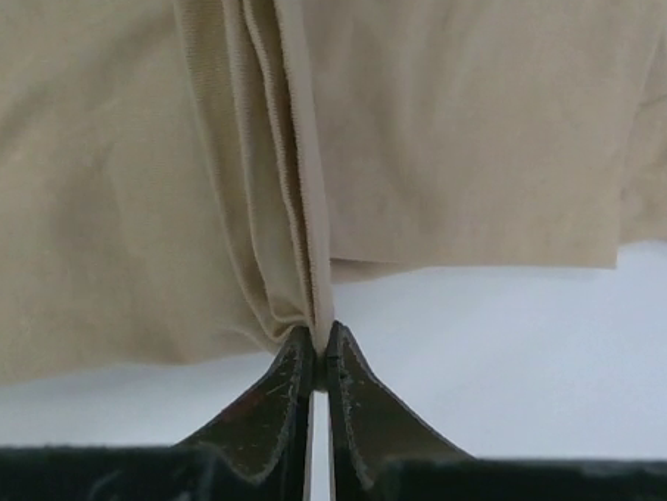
**Please report how much more distance separates the camera from point 650,265 than from point 339,123. In meters, please. Just the number.**
0.101

**i need the depth for point 597,335
In meters, please. Just the number.**
0.311

**what is distance of point 664,223 to the camera
In meters, please. Just the number.**
0.305

**What's the camera's distance to point 592,97 (meters)? Just the number.**
0.270

**camera to point 501,444 distance pls
In meters, please. Just the number.**
0.290

**What's the spatial distance between point 592,97 and point 597,335 (meters)? Just the number.**
0.127

**Please tell me the depth of point 306,354 as seen from the camera. In meters, please. Just the number.**
0.123

**Not the pixel distance, the real one: how far is point 501,444 from point 306,354 (meters)? Just the number.**
0.205

